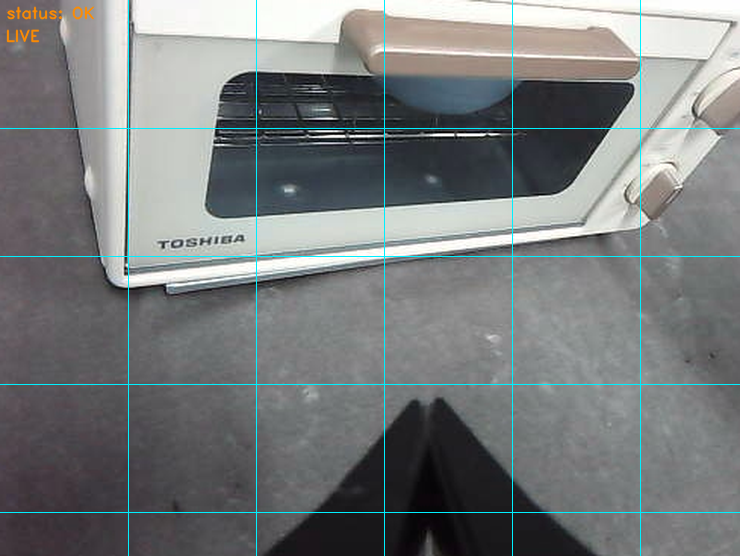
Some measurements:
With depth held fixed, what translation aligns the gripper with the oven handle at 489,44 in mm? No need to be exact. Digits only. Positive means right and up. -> +23, +52
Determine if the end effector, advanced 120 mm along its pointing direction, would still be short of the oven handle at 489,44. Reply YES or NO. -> YES
